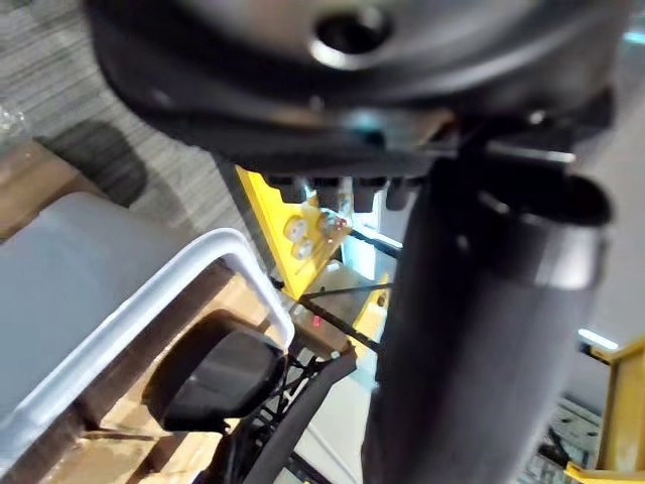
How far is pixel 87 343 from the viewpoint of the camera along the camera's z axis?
0.31 m

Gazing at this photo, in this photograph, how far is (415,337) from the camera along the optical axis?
0.187ft

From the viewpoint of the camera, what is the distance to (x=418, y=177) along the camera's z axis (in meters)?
0.07

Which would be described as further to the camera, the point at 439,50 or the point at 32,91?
the point at 32,91

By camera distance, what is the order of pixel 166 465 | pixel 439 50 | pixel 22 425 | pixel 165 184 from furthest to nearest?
pixel 165 184 → pixel 166 465 → pixel 22 425 → pixel 439 50

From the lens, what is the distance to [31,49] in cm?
52.9

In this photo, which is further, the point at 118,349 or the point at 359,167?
the point at 118,349

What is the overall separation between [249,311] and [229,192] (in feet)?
2.69

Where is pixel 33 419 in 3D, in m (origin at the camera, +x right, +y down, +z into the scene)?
(-0.289, 0.151, 0.280)

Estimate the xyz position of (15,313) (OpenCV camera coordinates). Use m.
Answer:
(-0.393, 0.063, 0.362)

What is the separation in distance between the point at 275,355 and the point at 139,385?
253 millimetres

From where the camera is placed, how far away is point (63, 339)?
1.071 feet

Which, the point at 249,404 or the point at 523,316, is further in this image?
the point at 249,404

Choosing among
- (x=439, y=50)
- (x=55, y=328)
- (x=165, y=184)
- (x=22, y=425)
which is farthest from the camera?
(x=165, y=184)

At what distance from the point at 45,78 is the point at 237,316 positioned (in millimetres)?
616

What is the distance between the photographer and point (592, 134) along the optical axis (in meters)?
0.05

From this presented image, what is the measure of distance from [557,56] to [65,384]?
41.7cm

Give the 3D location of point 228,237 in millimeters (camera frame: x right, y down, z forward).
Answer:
(-143, -30, 396)

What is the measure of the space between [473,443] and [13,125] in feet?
2.86

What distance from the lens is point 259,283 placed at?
1.657ft

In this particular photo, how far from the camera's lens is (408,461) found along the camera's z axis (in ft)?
0.21

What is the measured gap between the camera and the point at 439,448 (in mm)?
59

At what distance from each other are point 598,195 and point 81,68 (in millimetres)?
887
